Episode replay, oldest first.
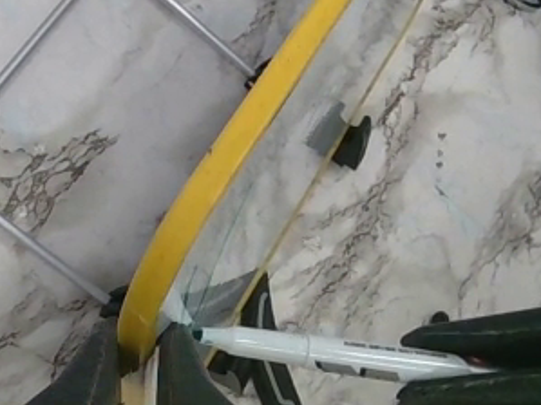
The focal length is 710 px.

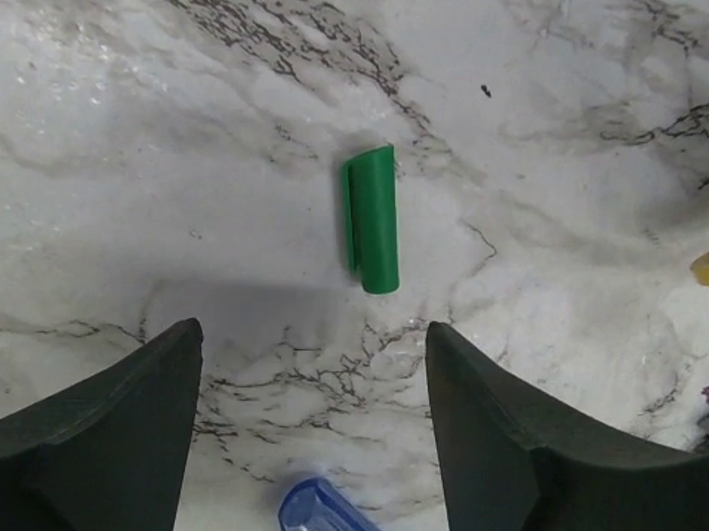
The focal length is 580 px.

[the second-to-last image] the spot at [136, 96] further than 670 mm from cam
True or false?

false

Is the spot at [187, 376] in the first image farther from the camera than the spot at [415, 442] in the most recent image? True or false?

false

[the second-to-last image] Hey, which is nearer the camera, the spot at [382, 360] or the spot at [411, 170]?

the spot at [382, 360]

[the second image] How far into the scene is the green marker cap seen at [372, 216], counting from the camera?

162 mm

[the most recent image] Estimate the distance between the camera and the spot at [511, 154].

179 mm

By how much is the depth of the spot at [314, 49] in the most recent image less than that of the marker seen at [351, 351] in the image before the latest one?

38 mm

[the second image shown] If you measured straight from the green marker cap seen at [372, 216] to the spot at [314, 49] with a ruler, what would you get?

48 mm

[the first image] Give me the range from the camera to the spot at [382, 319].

386 mm

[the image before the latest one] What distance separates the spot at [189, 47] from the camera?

367 mm

